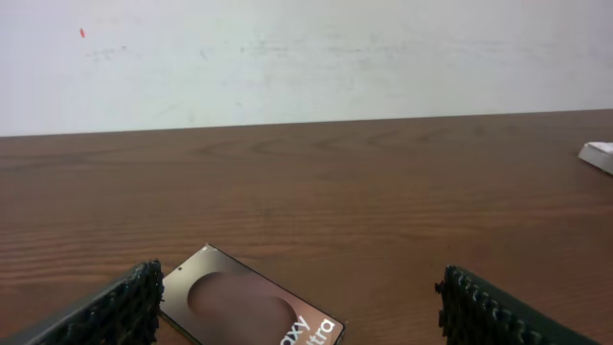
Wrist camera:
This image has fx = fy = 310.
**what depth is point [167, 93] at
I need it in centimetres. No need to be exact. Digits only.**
56

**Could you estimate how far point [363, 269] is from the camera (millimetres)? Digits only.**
316

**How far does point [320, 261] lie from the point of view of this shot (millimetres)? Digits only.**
324

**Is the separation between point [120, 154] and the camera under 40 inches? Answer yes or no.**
yes

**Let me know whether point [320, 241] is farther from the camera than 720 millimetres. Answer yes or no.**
no

